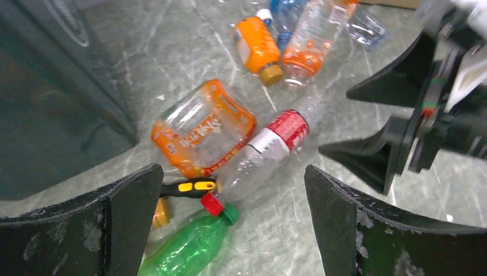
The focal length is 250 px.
Zoomed in at the top of this image and scrolling down, which of the red cap at (x=210, y=202) or the green bottle at (x=188, y=251) comes into view first?
The red cap
Scanning upward from the bottom edge of the image, which of the red cap at (x=210, y=202) or the green bottle at (x=188, y=251) do you hit first?
The green bottle
